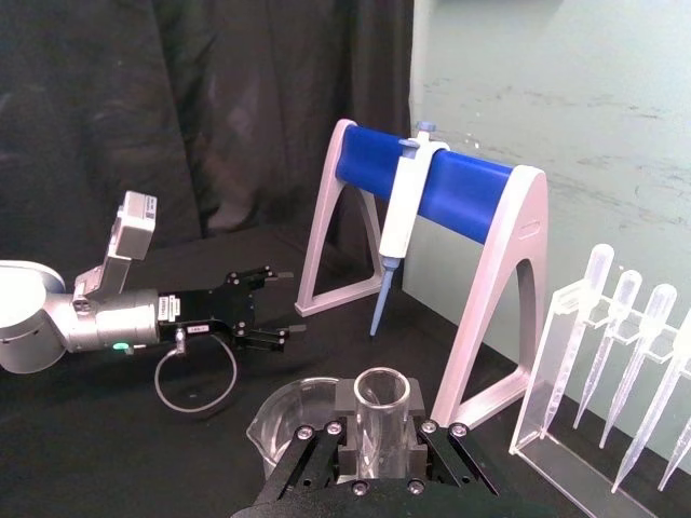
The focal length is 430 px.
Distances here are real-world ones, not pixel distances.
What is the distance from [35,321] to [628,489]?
1.830 feet

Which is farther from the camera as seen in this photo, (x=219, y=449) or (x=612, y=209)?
(x=612, y=209)

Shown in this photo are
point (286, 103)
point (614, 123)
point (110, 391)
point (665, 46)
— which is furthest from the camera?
point (286, 103)

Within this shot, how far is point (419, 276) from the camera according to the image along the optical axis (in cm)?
109.0

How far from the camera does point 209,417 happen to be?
45.8cm

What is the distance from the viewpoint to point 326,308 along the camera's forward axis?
644mm

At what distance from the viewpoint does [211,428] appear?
17.51 inches

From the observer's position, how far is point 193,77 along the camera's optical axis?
2.414 ft

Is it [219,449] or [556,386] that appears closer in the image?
[556,386]

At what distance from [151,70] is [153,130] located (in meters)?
0.096

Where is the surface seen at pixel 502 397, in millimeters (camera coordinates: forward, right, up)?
(472, 176, -154)

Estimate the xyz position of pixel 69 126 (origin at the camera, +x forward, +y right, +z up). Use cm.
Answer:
(67.4, -44.0, 21.4)

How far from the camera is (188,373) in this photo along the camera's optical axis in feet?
1.688

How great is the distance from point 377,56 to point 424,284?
0.540m

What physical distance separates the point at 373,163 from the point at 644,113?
16.12 inches

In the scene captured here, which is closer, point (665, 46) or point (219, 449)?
point (219, 449)

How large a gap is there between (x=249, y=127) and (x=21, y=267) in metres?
0.509

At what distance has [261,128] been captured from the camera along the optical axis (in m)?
0.827

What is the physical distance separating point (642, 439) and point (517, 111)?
23.21 inches

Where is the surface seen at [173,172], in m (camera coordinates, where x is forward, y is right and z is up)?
(0.781, -0.315, 0.162)

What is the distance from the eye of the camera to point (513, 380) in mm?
493

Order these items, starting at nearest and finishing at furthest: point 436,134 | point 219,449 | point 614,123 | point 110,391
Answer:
point 219,449, point 110,391, point 614,123, point 436,134

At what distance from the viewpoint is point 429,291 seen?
107.3 cm
